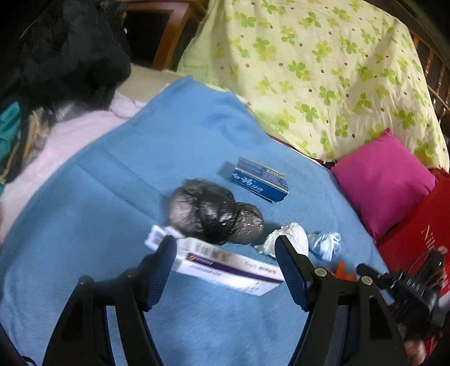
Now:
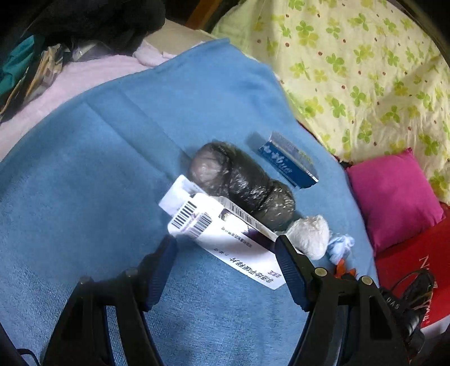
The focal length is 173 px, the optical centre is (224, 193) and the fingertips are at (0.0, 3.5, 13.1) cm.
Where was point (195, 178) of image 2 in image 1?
[172, 219]
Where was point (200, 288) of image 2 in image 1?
[190, 301]
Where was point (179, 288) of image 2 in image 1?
[171, 302]
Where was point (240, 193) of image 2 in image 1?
[211, 223]
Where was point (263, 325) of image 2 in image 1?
[256, 327]
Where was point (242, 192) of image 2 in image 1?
[212, 222]
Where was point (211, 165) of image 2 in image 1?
[183, 206]
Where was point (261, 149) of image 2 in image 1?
[232, 177]
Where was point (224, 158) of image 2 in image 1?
[193, 199]
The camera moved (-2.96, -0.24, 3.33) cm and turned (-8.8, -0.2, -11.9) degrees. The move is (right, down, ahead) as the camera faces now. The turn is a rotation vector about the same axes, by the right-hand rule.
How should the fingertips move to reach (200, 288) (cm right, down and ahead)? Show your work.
Match in image 1: (190, 301)
Lens distortion: too large to triangulate
Depth by eye ~ 11.8 cm
Right of the camera ~ -1.9 cm
Down from the camera ~ 7.4 cm
Offset = (right, down, depth) - fingertips = (-1.9, 7.4, 11.8) - (0.0, 3.5, 13.1) = (-1.9, 3.9, -1.3) cm
If I closed now, would that point be between the fingertips? no
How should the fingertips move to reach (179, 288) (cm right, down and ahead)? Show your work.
Match in image 1: (171, 302)
Lens distortion: too large to triangulate
Depth by eye ~ 11.1 cm
Right of the camera ~ -3.3 cm
Down from the camera ~ 7.0 cm
Offset = (right, down, depth) - fingertips = (-3.3, 7.0, 11.1) - (0.0, 3.5, 13.1) = (-3.3, 3.5, -2.0) cm
If I closed now, would that point be between the fingertips? no
